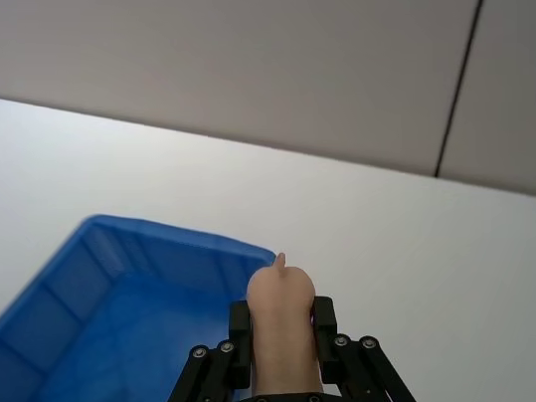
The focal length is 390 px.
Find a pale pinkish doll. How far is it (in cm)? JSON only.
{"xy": [279, 318], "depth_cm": 16.2}
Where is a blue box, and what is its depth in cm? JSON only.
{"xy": [64, 303], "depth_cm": 31.8}
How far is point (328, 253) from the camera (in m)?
0.373
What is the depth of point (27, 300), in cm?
28.9
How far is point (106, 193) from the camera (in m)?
0.467
